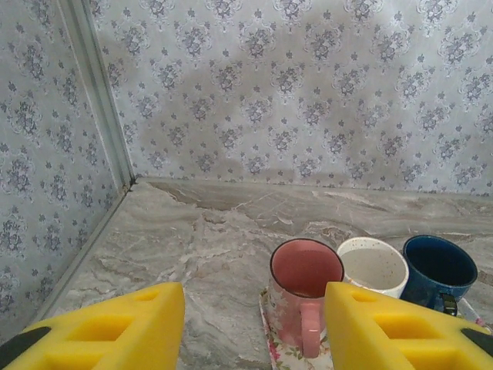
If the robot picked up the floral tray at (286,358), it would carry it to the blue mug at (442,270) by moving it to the right in the frame.
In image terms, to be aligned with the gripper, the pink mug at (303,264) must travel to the left.
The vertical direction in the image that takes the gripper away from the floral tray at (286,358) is up.
